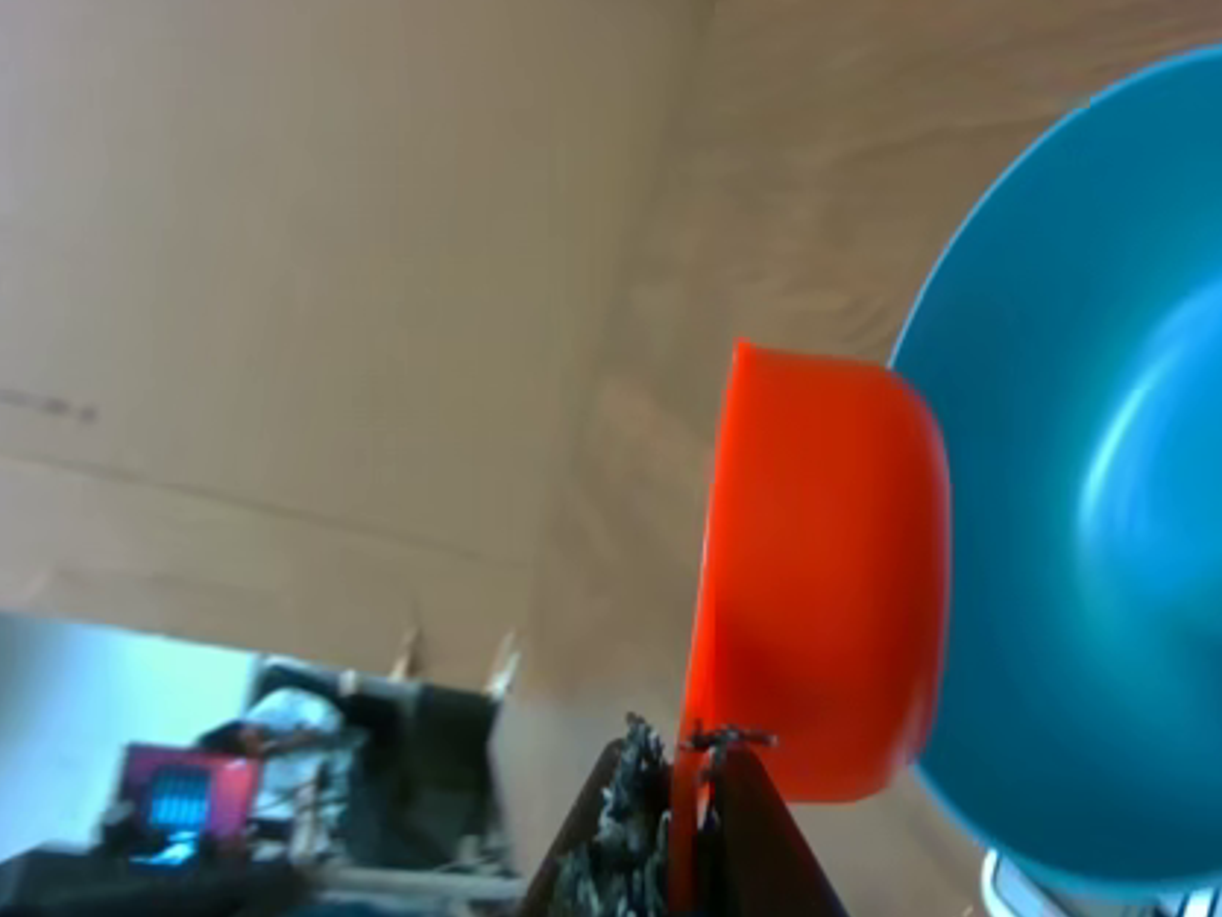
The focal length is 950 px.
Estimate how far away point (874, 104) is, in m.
0.551
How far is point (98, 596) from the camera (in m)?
0.910
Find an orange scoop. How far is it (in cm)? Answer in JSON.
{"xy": [816, 651], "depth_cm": 11.2}
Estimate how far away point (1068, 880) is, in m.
0.172
